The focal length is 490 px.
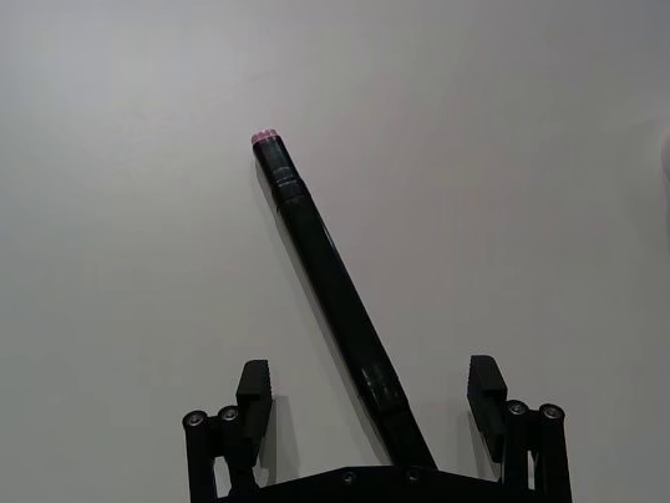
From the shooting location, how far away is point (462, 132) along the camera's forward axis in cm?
22.7

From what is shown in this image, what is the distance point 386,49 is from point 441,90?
3.5cm

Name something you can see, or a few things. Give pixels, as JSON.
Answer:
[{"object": "pen", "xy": [326, 265]}]

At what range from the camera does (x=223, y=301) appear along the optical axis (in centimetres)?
20.1

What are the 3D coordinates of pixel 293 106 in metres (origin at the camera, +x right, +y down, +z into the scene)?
(-0.019, -0.068, 0.230)

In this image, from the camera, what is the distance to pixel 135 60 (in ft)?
0.760

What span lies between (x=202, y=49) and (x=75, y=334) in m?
0.141

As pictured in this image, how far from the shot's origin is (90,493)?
0.577 feet

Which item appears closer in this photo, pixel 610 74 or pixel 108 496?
pixel 108 496

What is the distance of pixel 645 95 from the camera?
24.2 cm

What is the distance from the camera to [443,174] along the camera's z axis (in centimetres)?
22.0

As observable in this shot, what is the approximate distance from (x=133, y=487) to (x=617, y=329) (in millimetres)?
200

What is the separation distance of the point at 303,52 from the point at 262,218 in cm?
8.8

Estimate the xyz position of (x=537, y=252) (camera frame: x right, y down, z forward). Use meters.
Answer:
(0.088, 0.000, 0.211)

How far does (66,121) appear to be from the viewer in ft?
0.723

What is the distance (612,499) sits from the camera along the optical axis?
0.610ft
